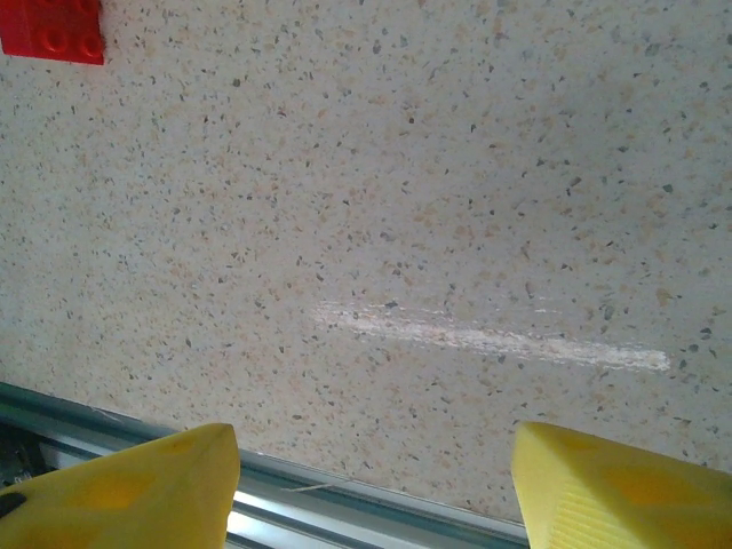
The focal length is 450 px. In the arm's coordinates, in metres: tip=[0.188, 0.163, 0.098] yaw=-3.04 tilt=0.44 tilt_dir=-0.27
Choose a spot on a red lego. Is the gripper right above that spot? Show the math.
Red lego: at (44, 29)
Where the gripper would land: (467, 304)
Offset right in the picture ≈ -0.172 m
Offset up in the picture ≈ 0.105 m
Picture right, in the arm's axes = (cos(yaw), sin(yaw)) = (cos(-3.04), sin(-3.04)) = (-0.995, -0.101)
Picture up, in the arm's axes = (-sin(yaw), cos(yaw)) = (0.101, -0.995)
Move = offset right · picture right + offset up · picture up = -0.172 · (-0.995, -0.101) + 0.105 · (0.101, -0.995) = (0.182, -0.087) m
Target = tip + move = (0.188, 0.163) + (0.182, -0.087) = (0.370, 0.076) m
Distance to move = √(0.182² + (-0.087)²) = 0.202 m
Lined up (within 0.02 m)? 0.202 ≥ 0.02, so no
